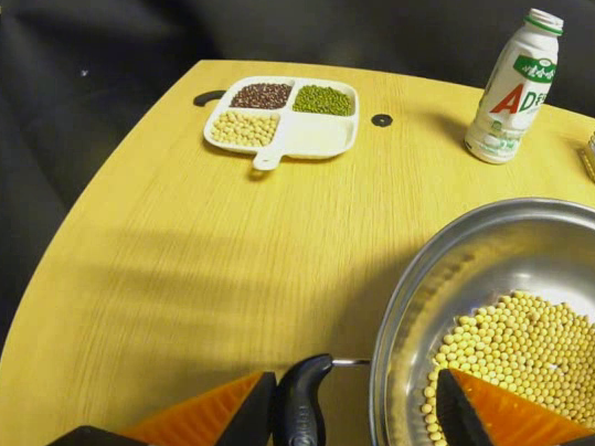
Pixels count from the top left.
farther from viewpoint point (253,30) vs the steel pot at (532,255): point (253,30)
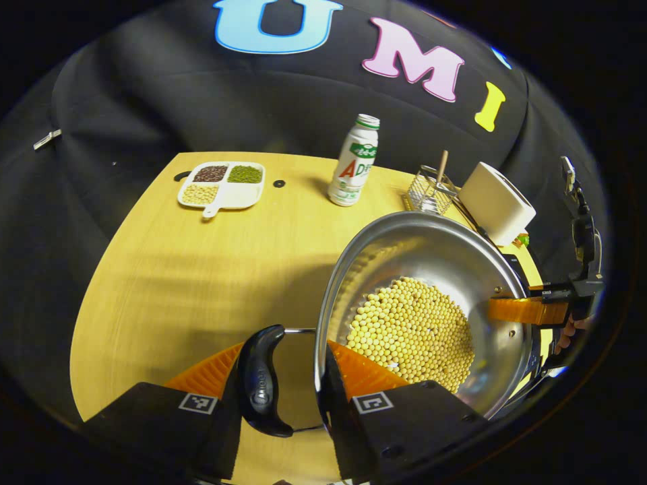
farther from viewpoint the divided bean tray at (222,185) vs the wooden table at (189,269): the divided bean tray
